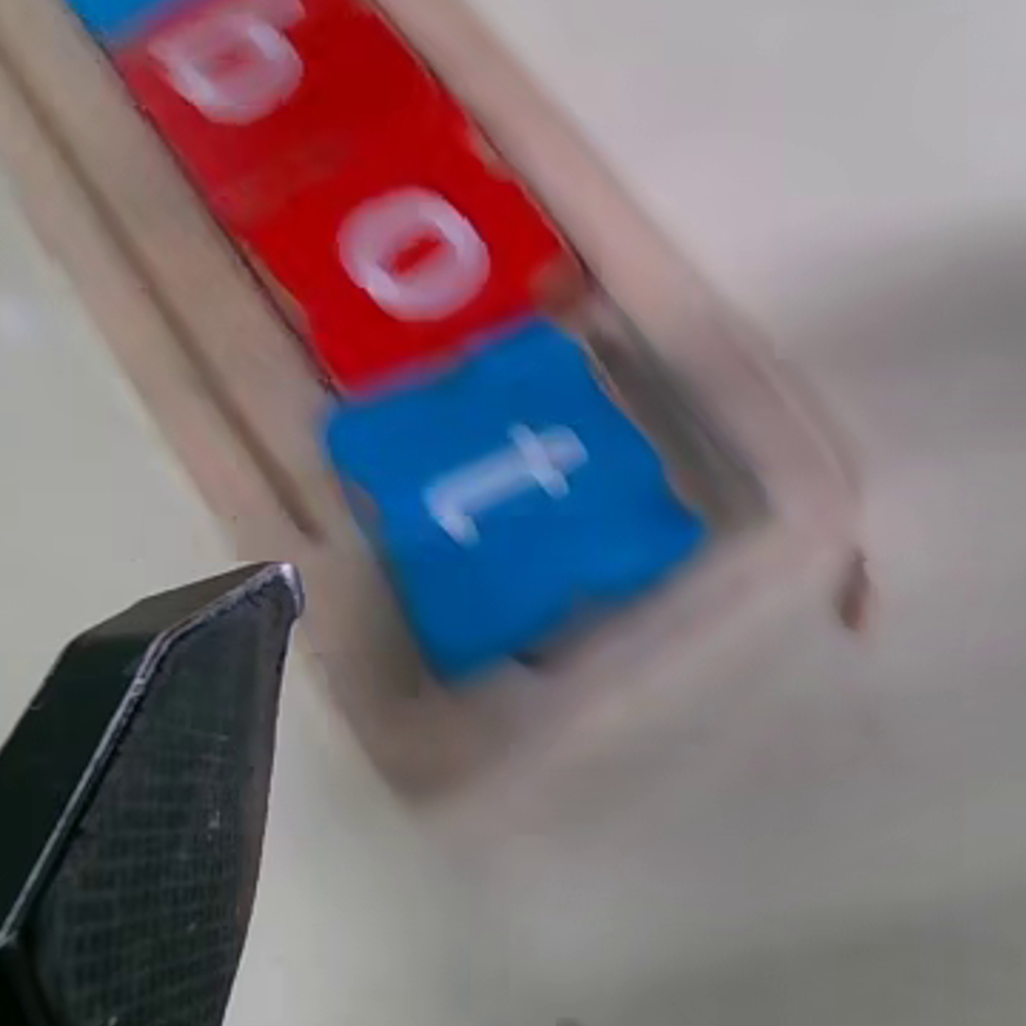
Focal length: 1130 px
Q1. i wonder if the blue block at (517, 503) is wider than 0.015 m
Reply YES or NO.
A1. YES

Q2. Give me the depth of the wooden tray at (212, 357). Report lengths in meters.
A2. I'd estimate 0.135 m.

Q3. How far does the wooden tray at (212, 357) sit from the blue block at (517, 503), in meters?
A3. Looks like 0.043 m.

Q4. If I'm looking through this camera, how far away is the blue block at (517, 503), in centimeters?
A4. That's 12.3 cm.

